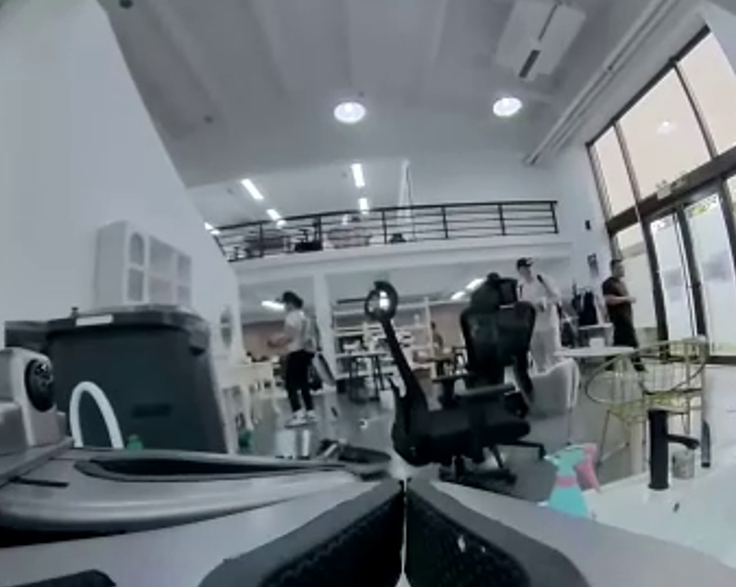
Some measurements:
- What's the as-the-crow-flies distance from the point at x=623, y=454 to the bottle seen at x=573, y=476?
(1) 1.1 meters
(2) 1.8 meters
(3) 2.9 meters
- 2
- What's the z-distance of the bottle seen at x=573, y=476 from the camera?
(1) 1.4 meters
(2) 0.7 meters
(3) 0.4 meters
- 3
- Compare the depth of the point at x=162, y=297 and the point at x=346, y=134. Which is farther?
(1) the point at x=162, y=297
(2) the point at x=346, y=134
- 2
- For this image, determine the depth of the point at x=230, y=188.
(1) 6.8 meters
(2) 3.5 meters
(3) 13.1 meters
(4) 25.5 meters
- 1
- Checking: how far is the point at x=234, y=225 from my camera right now?
(1) 6.8 meters
(2) 12.5 meters
- 1
- What depth does the camera see the point at x=647, y=461 at?
(1) 1.3 meters
(2) 0.7 meters
- 1
- Tell me the distance from the camera to the point at x=623, y=454.
(1) 2.4 meters
(2) 0.9 meters
(3) 1.5 meters
- 3
- dist the point at x=647, y=461 to the point at x=230, y=188?
(1) 14.5 meters
(2) 7.7 meters
- 2
